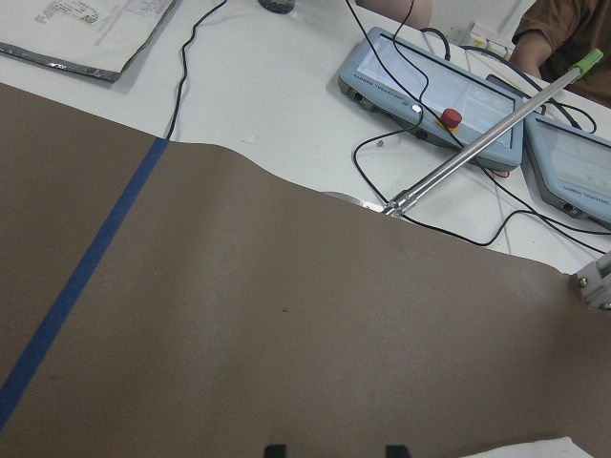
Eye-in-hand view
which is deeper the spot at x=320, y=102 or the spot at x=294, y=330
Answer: It's the spot at x=320, y=102.
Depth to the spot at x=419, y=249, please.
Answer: Looks like 14 inches.
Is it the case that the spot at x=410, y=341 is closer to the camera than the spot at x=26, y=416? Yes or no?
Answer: no
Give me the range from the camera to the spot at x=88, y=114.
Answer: I'd estimate 13 inches.
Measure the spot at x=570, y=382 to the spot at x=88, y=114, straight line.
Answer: roughly 16 inches
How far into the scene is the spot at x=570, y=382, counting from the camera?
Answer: 13 inches or so.
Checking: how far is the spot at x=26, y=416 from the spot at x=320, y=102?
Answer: Somewhere around 21 inches.
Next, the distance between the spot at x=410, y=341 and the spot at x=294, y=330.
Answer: Best guess: 3 inches.
